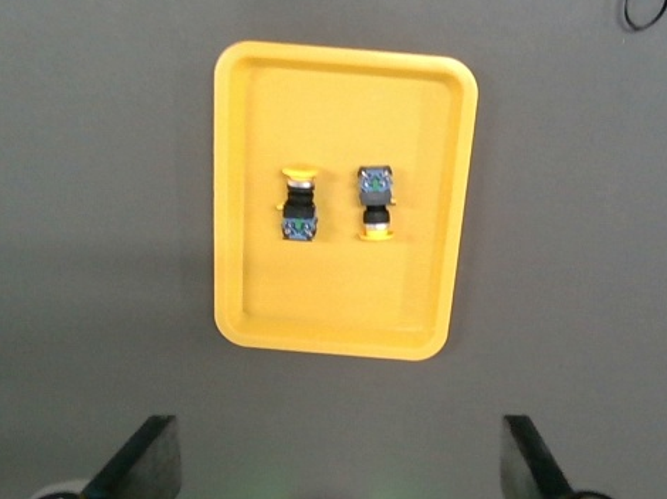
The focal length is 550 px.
1. Please tell me the depth of the surface at x=383, y=162 as seen from the camera. Use meters. Round it. Answer in JSON.
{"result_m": 0.60}
2. Give the depth of the surface at x=31, y=417 relative to the camera. Use meters. Round it. Answer in JSON.
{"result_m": 0.73}
3. In this picture, how far from the camera is the surface at x=102, y=60? Use meters. Round it. Answer in JSON.
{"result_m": 0.59}
4. how far is the surface at x=629, y=333 from the surface at x=104, y=272 in real life
Use meters. Round it. Answer in JSON.
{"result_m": 0.63}
